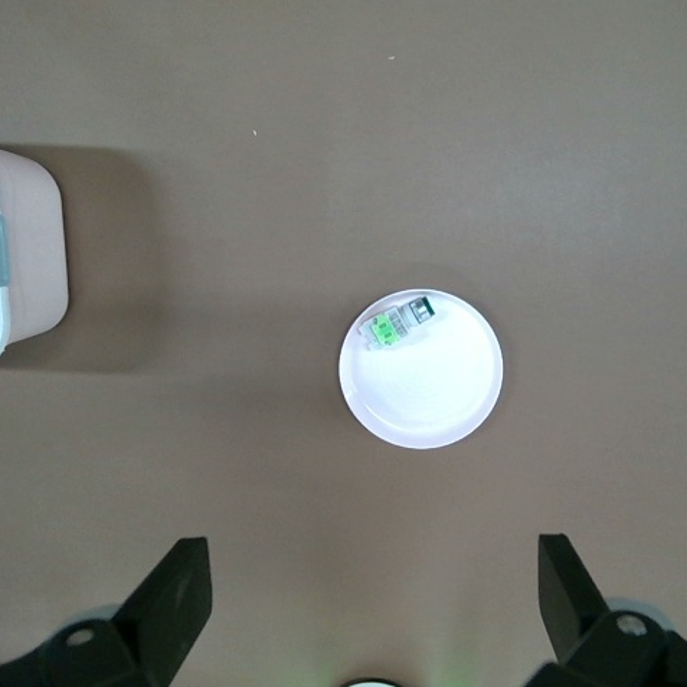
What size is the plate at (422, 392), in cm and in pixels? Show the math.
Actual size ≈ 18.4 cm
Edges: (339, 369), (501, 369)
Size in pixels = 501 - 339 = 162 px
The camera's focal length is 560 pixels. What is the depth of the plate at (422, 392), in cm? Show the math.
Distance from the camera = focal length * actual size / size in pixels = 560 * 18.4 / 162 = 63.6 cm
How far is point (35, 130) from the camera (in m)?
0.618
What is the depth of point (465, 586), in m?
0.696
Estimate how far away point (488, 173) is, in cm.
60.5
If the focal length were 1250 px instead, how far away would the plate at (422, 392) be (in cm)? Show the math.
Distance from the camera = focal length * actual size / size in pixels = 1250 * 18.4 / 162 = 142.0 cm
